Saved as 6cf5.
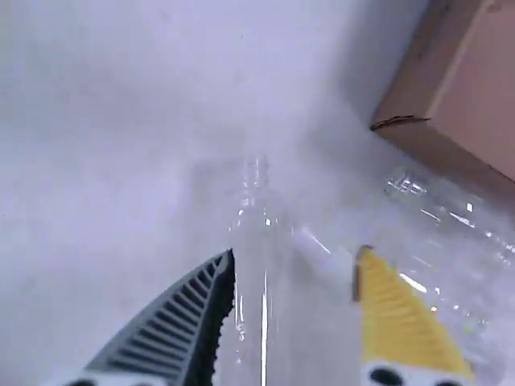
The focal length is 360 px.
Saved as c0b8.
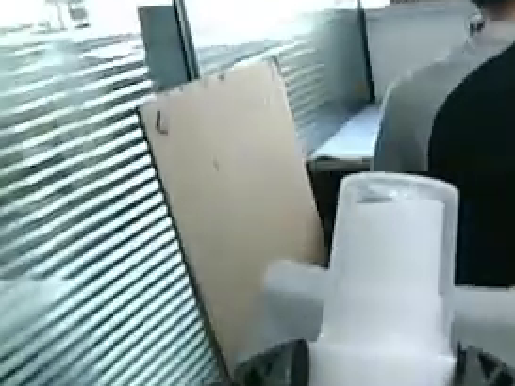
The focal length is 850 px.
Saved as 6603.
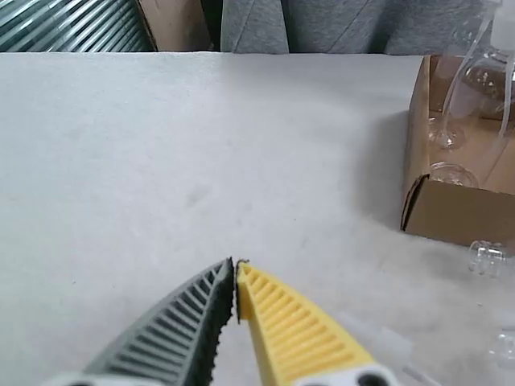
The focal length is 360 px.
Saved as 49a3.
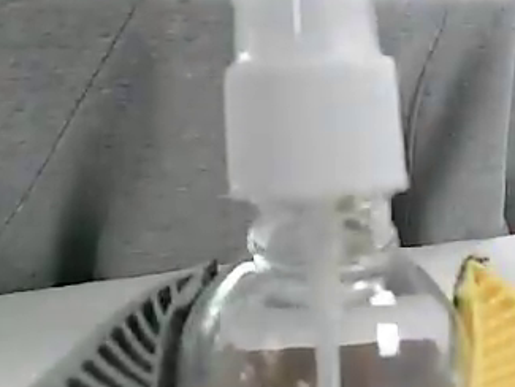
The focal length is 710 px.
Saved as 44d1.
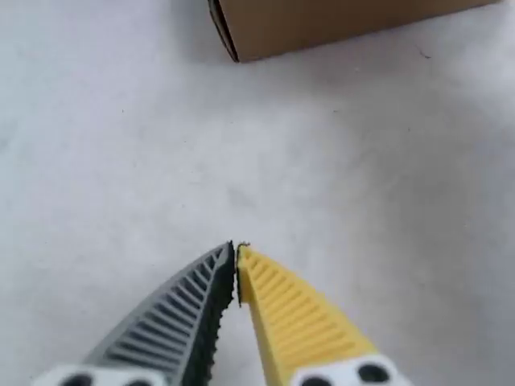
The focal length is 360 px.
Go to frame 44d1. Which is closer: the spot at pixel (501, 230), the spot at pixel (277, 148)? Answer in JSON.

{"answer": "spot at pixel (501, 230)"}

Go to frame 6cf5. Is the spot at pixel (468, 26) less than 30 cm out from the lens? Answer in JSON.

{"answer": true}

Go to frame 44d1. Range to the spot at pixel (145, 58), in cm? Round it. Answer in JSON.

{"answer_cm": 23}

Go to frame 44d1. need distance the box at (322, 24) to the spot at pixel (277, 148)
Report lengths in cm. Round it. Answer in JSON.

{"answer_cm": 7}

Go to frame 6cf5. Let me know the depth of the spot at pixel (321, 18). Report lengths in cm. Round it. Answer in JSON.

{"answer_cm": 21}

